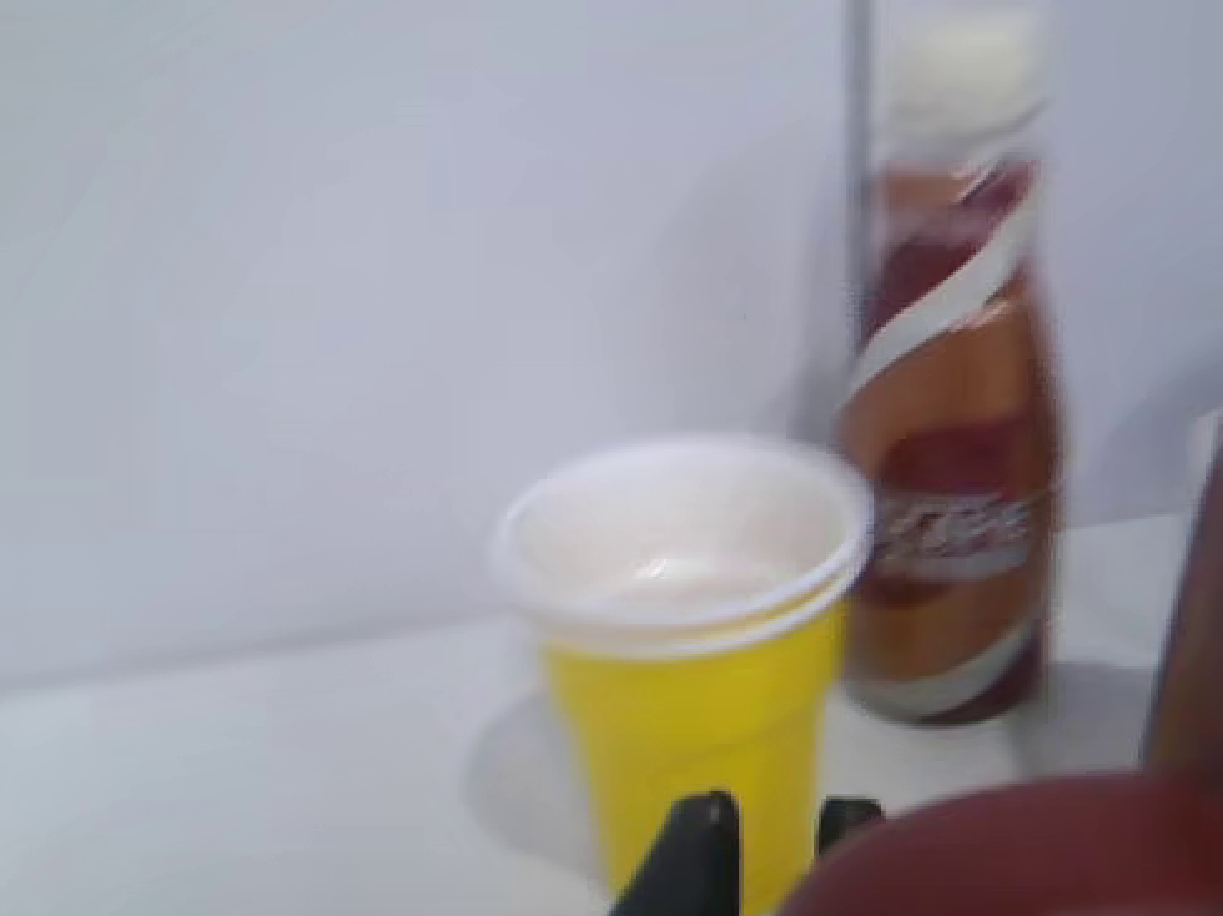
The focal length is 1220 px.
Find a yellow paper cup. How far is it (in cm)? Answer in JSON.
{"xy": [677, 567], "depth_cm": 26.7}
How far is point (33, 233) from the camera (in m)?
0.292
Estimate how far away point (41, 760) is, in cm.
32.2
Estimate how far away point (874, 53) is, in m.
0.309
